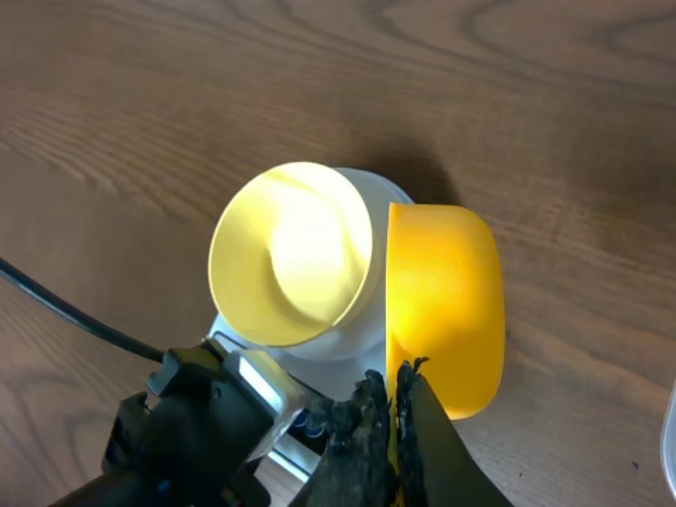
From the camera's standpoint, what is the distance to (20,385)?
0.49m

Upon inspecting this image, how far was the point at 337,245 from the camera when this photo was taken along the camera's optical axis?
32.2 centimetres

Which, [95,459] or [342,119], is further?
[95,459]

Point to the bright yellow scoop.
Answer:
(447, 304)

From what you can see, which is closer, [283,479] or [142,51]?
[283,479]

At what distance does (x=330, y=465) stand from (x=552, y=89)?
34.2cm

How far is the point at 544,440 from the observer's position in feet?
0.91

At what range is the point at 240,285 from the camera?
325 millimetres

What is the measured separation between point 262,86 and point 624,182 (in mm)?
331

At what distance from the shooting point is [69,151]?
55.6cm

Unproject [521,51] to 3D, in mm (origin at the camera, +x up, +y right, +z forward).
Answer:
(158, 144, 344)

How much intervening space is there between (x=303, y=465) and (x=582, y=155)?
29.5 centimetres

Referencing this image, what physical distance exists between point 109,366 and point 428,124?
367 mm

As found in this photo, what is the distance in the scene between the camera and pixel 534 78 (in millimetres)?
335

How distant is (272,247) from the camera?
0.34m

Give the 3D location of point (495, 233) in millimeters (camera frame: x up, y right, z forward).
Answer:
(15, 114, 320)

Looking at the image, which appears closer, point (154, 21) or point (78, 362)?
point (78, 362)

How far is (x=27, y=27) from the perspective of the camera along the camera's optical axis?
26.27 inches
